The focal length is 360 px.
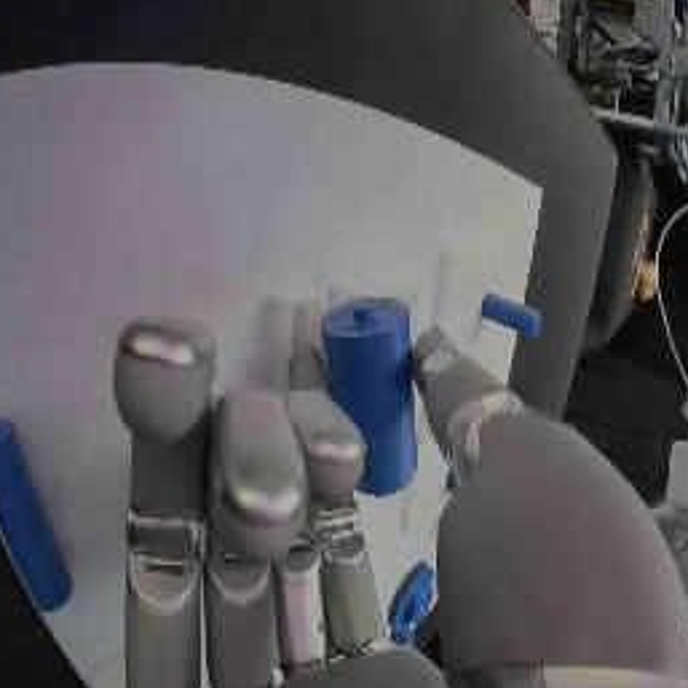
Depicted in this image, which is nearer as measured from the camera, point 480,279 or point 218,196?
point 218,196

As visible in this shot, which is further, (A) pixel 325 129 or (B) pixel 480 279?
(B) pixel 480 279

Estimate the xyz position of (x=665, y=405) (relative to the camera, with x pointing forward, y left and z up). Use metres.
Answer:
(1.693, -2.033, -0.205)

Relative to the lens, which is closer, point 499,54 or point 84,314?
point 84,314

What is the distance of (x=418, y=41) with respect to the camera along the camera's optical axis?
0.531 ft

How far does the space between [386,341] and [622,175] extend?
4.788 feet

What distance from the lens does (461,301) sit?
228mm

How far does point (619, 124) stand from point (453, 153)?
114.8 centimetres

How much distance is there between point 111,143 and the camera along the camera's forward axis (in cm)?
9.0

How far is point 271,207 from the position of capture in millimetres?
131

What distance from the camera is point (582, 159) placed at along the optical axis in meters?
0.360

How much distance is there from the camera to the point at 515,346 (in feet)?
1.099

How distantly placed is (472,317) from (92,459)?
228mm

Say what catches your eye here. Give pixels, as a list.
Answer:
- blue cylinder (373, 394)

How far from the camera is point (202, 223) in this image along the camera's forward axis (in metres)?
0.115

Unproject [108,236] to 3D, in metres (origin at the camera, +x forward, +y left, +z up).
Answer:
(0.096, 0.070, 0.028)

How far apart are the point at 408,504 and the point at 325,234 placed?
0.172 m

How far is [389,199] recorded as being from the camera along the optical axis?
16.7cm
